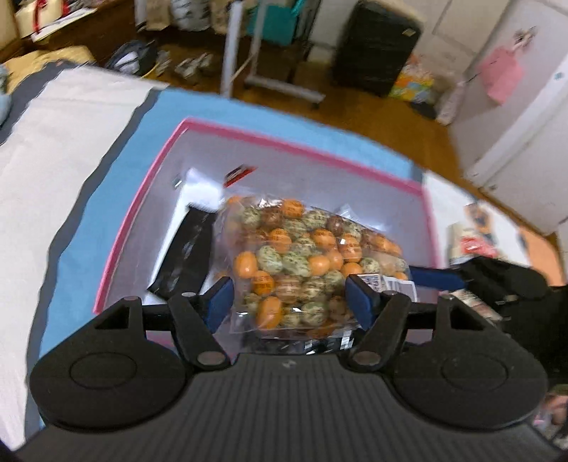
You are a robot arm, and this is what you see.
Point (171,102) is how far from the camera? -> 0.393 meters
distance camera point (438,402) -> 0.041 meters
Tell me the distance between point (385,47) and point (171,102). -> 1.173 meters
